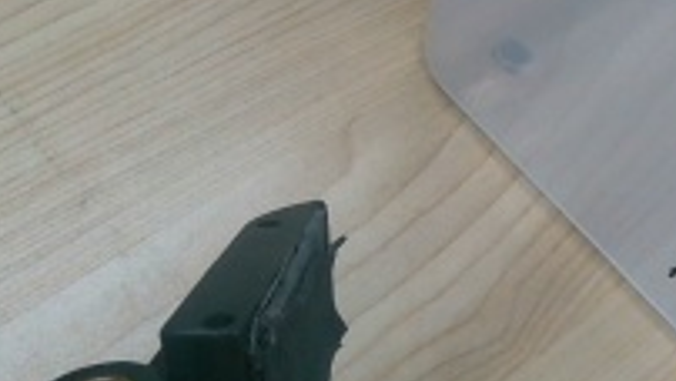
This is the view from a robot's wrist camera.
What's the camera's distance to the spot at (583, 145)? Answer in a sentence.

The depth is 17.9 cm.

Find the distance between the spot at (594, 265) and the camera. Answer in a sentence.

I'd say 19.3 cm.

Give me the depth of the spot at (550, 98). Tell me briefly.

About 18.1 cm from the camera.

